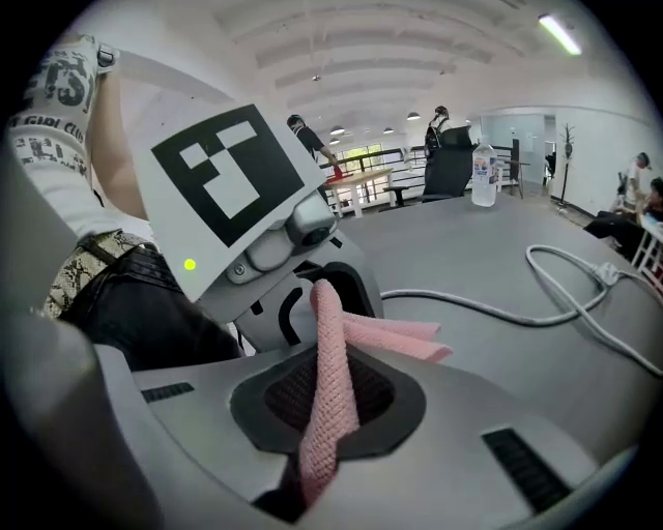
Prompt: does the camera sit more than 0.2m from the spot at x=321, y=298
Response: nope

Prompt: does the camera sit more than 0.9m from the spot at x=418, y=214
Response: nope

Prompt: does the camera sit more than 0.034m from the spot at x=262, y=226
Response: yep

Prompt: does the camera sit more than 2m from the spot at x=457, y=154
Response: nope

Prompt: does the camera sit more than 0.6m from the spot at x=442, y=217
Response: nope

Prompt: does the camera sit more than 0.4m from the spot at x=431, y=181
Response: yep

